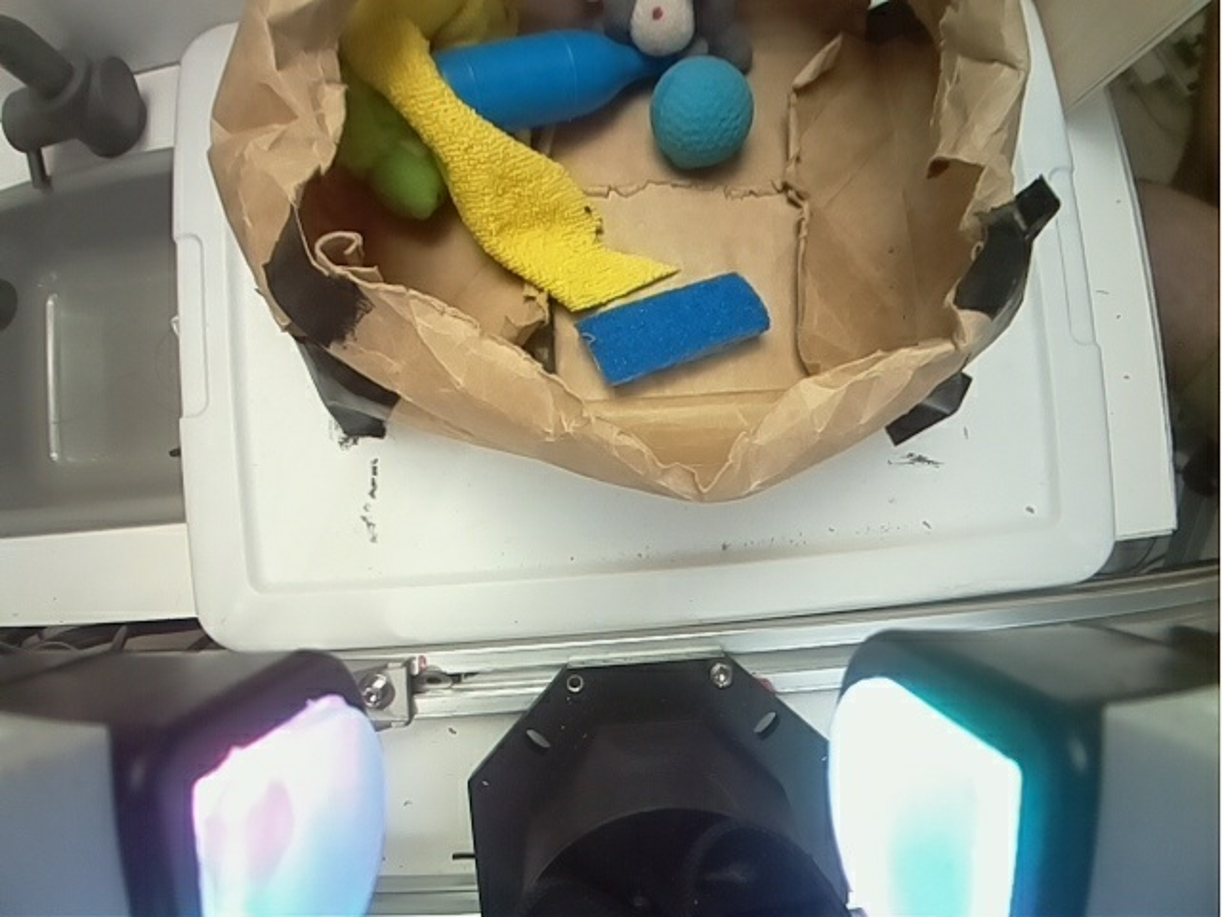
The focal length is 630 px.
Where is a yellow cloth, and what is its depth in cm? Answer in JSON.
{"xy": [520, 201], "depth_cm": 24.2}
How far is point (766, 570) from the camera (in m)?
0.268
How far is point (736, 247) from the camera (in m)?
0.266
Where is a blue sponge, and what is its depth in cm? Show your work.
Pixel: (652, 335)
Edges: (592, 354), (759, 299)
Size in the image = sqrt((759 - 592)^2 + (354 - 299)^2) = 176 px
True size ≈ 6.9 cm
Depth = focal length * true size / size in the image = 630 * 6.9 / 176 = 24.7 cm
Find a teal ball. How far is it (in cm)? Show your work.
Pixel: (701, 113)
Edges: (702, 58), (702, 167)
Size in the image = 167 - 58 = 109 px
True size ≈ 3.9 cm
Depth = focal length * true size / size in the image = 630 * 3.9 / 109 = 22.5 cm
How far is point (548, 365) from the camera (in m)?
0.262
